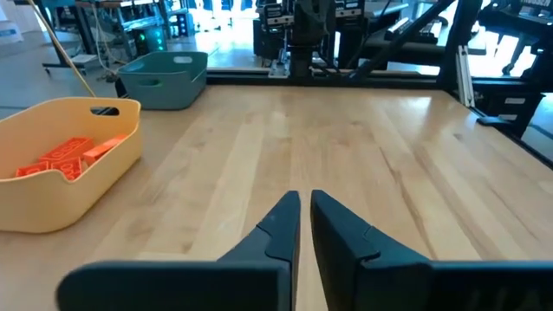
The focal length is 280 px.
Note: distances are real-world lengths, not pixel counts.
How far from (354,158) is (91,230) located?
13.48 inches

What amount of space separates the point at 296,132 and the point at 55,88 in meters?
3.88

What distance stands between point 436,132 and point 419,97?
18.6cm

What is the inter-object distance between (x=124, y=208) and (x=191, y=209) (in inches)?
3.06

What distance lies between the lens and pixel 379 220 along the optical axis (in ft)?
0.99

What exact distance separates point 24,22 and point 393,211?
6660 mm

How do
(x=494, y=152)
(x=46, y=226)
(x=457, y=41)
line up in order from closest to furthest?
(x=46, y=226) → (x=494, y=152) → (x=457, y=41)

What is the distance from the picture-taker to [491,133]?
0.48 metres

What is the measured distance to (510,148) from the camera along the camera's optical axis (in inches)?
17.33

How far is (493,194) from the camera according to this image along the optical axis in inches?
13.43

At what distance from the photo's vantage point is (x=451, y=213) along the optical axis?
31.2 cm

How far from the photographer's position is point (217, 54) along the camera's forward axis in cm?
411.5

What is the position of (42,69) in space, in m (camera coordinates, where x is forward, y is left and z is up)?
(3.943, 3.298, 1.207)

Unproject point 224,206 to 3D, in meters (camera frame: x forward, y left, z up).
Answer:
(0.323, 0.059, -0.059)

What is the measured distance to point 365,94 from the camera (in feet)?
2.16

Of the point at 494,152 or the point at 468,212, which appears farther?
the point at 494,152

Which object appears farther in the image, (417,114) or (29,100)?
(29,100)

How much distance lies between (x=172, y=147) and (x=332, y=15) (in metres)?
0.36

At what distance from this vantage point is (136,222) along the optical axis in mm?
299

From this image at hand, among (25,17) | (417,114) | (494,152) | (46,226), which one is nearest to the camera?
(46,226)

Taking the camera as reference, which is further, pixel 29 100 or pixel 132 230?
pixel 29 100

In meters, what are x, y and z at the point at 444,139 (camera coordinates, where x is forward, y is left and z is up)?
(0.467, -0.282, 0.026)

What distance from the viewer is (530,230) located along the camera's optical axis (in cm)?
29.0
